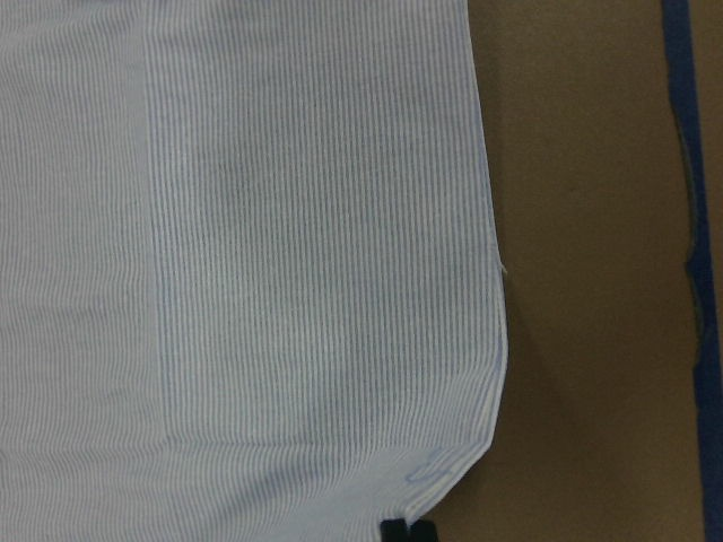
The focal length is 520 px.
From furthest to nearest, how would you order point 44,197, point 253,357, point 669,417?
1. point 44,197
2. point 253,357
3. point 669,417

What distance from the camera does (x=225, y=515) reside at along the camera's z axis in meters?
0.236

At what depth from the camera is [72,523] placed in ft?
0.828

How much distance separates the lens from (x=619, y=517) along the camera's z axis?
20.8cm

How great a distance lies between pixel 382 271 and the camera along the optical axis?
225mm

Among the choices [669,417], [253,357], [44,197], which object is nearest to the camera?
[669,417]

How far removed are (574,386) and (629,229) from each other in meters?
0.066

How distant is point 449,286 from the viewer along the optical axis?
0.722 feet

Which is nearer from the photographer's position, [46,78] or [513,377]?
[513,377]

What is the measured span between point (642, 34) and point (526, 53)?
0.044m

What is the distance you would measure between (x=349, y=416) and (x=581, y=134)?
0.152 metres

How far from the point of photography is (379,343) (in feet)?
0.741

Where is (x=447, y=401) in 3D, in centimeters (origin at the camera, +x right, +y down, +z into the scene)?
(3.6, 5.5, 21.9)

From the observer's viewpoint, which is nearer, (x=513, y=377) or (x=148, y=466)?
(x=513, y=377)

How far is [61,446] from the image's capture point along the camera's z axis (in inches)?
9.97

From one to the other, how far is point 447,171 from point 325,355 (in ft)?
0.313

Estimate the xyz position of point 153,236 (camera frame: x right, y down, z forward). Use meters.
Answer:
(-0.098, -0.015, 0.244)

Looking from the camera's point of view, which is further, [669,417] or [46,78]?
[46,78]

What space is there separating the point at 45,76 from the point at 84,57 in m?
0.023

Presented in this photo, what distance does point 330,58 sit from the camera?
0.229 meters

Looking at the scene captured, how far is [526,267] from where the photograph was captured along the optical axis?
0.215 meters

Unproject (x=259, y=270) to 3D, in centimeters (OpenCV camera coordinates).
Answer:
(-4.7, 0.1, 23.6)

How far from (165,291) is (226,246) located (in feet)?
0.120
